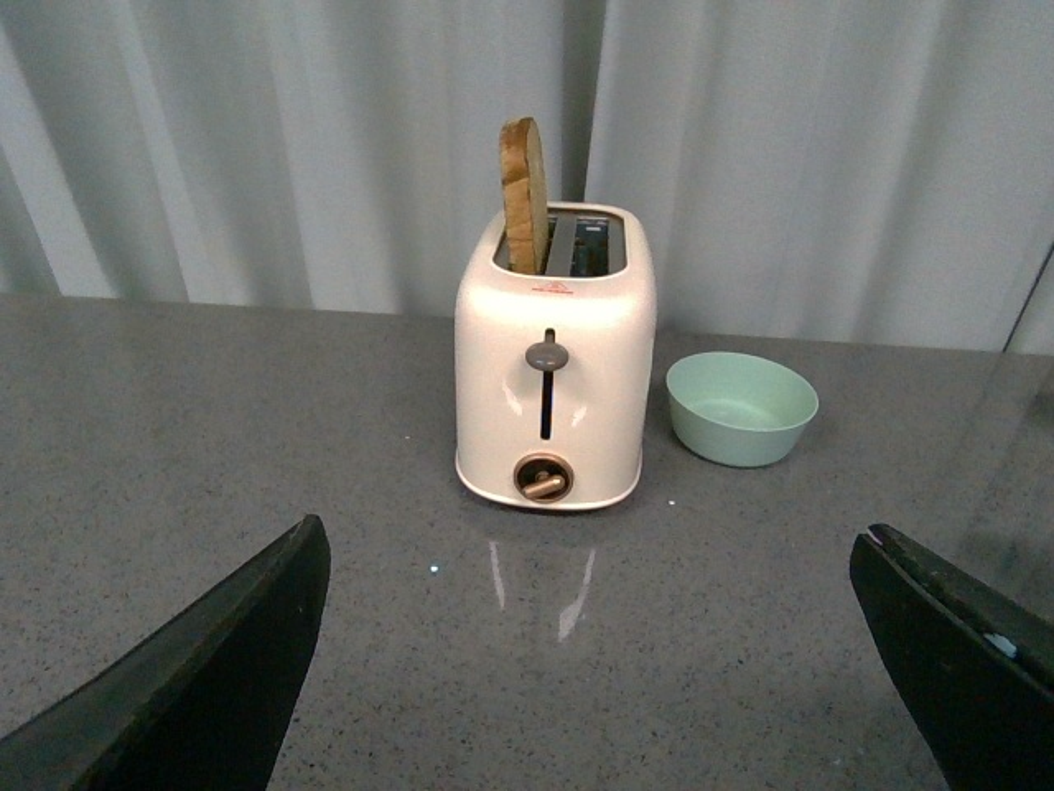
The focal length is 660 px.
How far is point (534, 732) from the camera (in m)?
0.324
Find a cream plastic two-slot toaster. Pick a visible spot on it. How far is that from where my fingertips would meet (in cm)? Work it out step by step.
Where the fingertips would meet: at (583, 543), depth ~ 10.2 cm
Cream plastic two-slot toaster: at (550, 345), depth ~ 36.8 cm
Ahead = object depth - fingertip depth = 36.8 - 10.2 = 26.6 cm
Right of the fingertips ~ 0.5 cm
Down from the fingertips ~ -5.5 cm
Straight-line distance = sqrt(ahead**2 + right**2 + down**2) = sqrt(26.6**2 + 0.5**2 + (-5.5)**2) = 27.2 cm
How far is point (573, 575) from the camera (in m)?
0.415
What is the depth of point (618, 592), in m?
0.404
